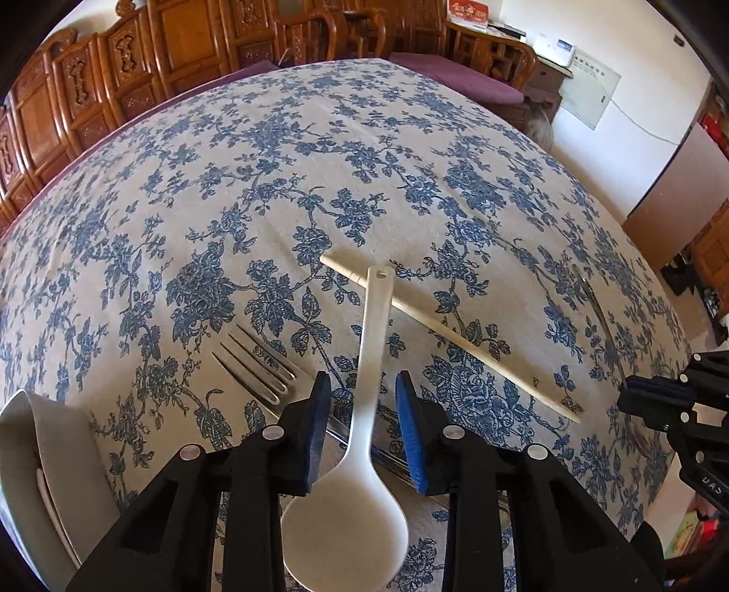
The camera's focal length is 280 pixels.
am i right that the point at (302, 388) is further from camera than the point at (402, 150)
no
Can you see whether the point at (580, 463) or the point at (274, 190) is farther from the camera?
the point at (274, 190)
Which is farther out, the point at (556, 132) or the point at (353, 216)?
the point at (556, 132)
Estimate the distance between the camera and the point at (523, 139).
around 28.7 centimeters
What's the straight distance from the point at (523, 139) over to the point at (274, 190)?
around 33.4 centimeters
